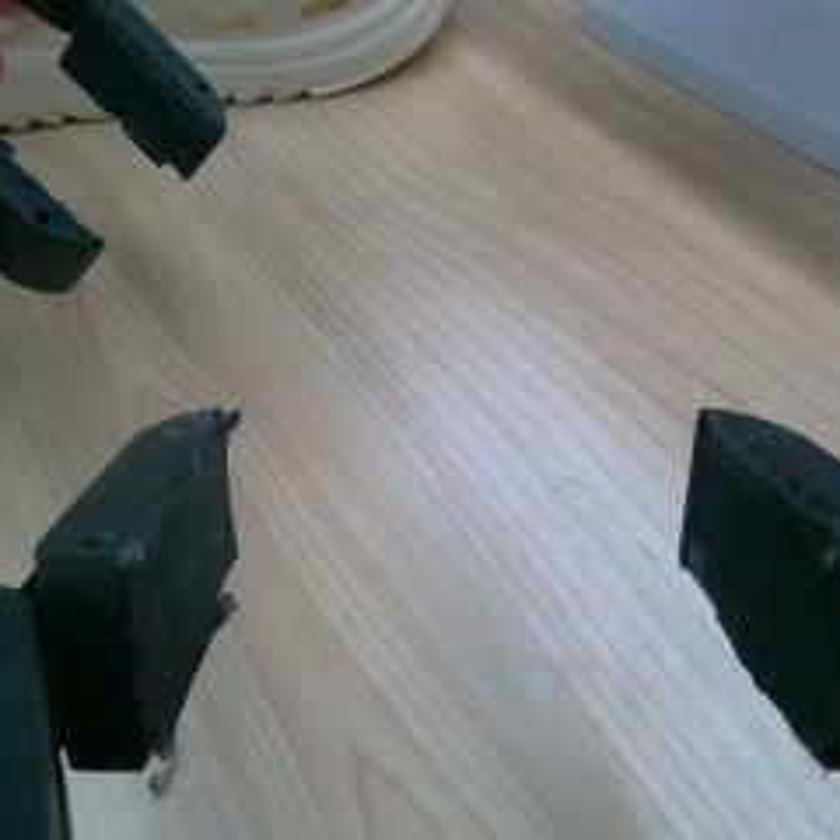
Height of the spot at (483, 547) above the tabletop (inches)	0.0
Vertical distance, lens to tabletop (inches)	6.9
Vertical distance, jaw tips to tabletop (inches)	3.0
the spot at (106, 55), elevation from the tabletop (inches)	3.3
